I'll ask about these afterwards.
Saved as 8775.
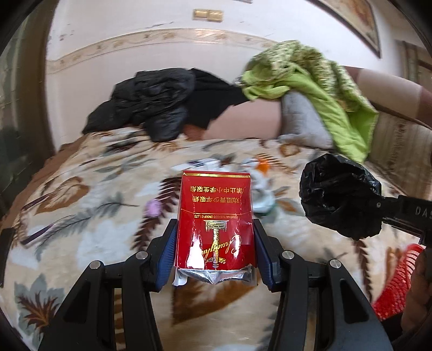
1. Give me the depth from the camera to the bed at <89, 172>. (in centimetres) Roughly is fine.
36 centimetres
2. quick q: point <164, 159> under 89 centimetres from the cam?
Yep
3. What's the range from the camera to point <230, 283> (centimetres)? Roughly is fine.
17 centimetres
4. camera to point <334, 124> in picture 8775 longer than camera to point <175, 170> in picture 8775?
Yep
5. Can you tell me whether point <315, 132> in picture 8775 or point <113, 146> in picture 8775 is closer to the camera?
Point <113, 146> in picture 8775
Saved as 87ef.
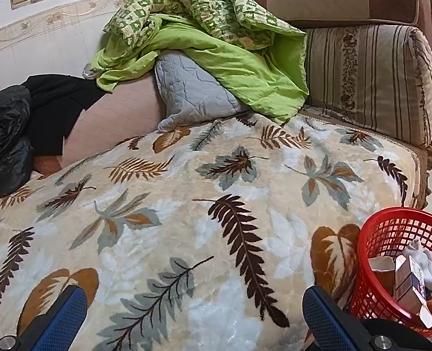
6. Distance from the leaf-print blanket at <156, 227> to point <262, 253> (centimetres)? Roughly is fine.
16 centimetres
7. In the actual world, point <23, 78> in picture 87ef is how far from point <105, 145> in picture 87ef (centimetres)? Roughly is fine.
50 centimetres
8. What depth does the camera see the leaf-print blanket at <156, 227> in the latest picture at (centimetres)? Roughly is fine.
37 centimetres
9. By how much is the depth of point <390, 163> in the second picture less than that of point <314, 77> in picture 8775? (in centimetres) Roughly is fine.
20 centimetres
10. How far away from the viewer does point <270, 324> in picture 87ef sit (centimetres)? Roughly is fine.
23 centimetres
